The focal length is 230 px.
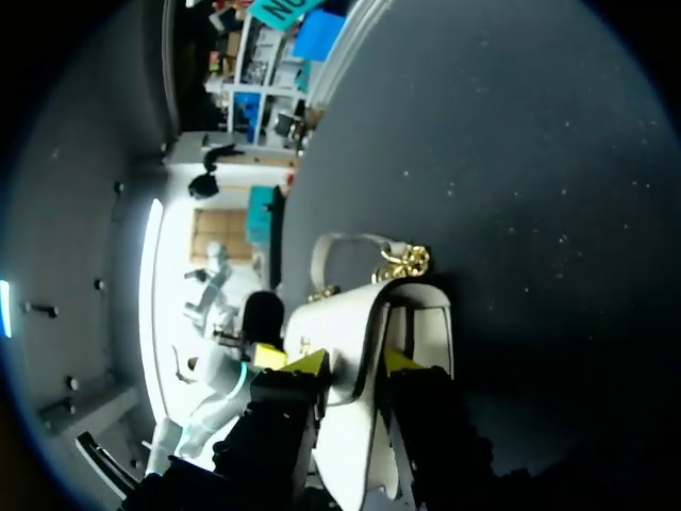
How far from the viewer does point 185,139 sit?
2651 mm

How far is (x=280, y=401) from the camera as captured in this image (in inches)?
2.62

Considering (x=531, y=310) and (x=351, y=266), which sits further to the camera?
(x=351, y=266)

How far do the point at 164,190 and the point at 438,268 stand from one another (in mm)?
4211

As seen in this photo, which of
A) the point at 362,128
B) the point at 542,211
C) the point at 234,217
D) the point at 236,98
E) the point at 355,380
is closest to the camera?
the point at 542,211

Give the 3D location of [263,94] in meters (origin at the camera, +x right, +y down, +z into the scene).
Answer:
(-1.072, -2.064, 1.998)

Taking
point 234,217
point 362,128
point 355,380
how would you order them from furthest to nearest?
point 234,217, point 362,128, point 355,380

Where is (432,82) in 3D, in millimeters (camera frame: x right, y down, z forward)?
(58, -132, 116)

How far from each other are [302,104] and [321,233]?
9.830ft

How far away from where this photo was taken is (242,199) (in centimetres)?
306.2

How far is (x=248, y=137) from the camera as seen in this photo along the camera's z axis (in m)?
2.873

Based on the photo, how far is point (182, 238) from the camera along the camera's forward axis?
8.640 ft

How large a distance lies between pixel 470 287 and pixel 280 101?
10.652ft

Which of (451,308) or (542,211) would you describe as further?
(451,308)

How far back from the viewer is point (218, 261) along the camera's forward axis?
1.270 m

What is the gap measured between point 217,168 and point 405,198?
3.682 metres

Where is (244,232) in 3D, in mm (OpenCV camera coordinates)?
(-1570, -470, 3006)

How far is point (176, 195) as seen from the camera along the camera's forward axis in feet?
8.847

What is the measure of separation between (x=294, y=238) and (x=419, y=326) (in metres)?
0.483

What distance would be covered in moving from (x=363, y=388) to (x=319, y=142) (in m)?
0.421

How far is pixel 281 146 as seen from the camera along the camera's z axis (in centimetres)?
315.4

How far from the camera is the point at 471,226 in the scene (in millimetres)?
102

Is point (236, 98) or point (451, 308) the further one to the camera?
point (236, 98)
